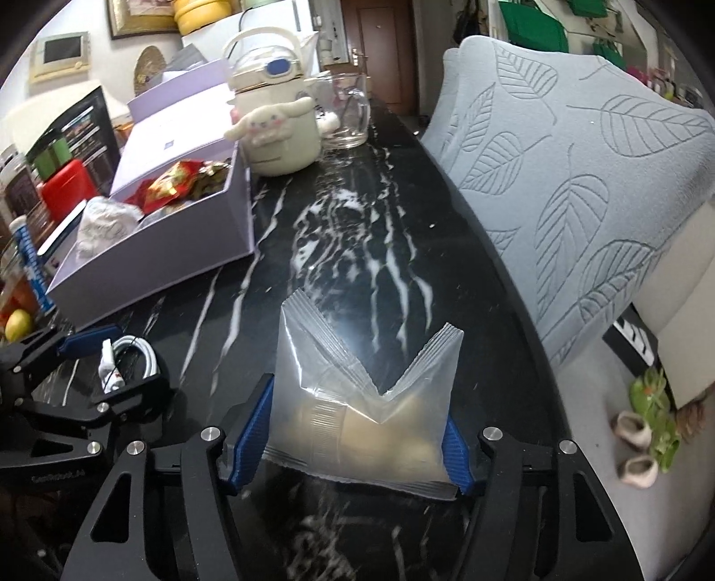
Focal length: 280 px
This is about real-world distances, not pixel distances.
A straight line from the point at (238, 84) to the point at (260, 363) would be 286 mm long.
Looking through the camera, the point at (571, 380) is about 219 mm away.
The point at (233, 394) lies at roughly 132 mm from the camera.
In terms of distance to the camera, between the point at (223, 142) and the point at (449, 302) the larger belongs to the point at (223, 142).
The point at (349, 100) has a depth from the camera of 278 mm.
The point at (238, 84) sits 206 mm from the camera.
